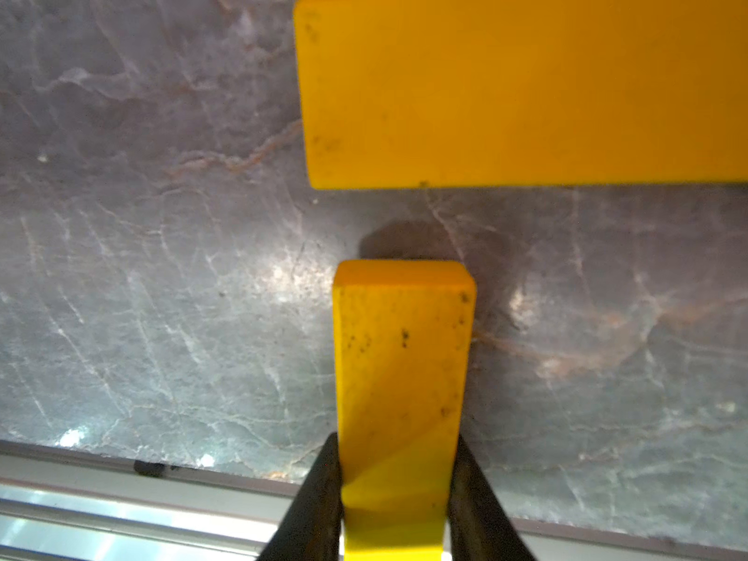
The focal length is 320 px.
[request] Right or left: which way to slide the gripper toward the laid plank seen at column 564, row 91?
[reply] right
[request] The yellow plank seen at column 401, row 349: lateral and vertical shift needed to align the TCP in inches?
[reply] right 0.1; up 1.7
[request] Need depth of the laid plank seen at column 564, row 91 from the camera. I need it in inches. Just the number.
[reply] 2.1
